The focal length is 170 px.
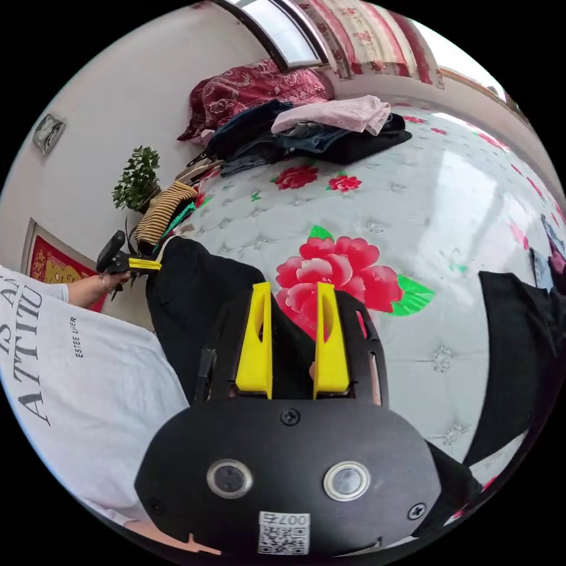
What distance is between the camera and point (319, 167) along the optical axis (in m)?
0.437

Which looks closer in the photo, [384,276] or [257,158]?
[384,276]

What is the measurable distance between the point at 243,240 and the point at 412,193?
44.2 cm

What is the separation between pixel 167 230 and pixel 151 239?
0.096 metres

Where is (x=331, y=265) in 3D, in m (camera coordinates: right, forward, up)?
(0.082, 0.293, 0.043)

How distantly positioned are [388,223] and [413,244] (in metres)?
0.068

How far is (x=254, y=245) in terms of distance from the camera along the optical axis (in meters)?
0.391

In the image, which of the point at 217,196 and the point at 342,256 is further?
the point at 217,196

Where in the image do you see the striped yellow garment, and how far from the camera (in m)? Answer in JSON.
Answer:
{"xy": [162, 212], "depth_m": 0.587}

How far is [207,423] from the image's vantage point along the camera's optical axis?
4.1 centimetres

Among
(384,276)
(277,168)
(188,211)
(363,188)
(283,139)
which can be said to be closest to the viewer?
(384,276)

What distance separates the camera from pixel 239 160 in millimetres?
618

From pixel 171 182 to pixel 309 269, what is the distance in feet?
5.097

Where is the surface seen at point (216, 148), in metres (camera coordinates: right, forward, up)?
(-0.324, 0.564, 0.650)

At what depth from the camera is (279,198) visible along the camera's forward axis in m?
0.438

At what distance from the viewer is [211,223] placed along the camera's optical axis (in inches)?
21.01

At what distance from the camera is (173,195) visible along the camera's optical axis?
0.599 meters

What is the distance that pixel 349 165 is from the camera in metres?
0.394

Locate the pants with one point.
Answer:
[194,300]
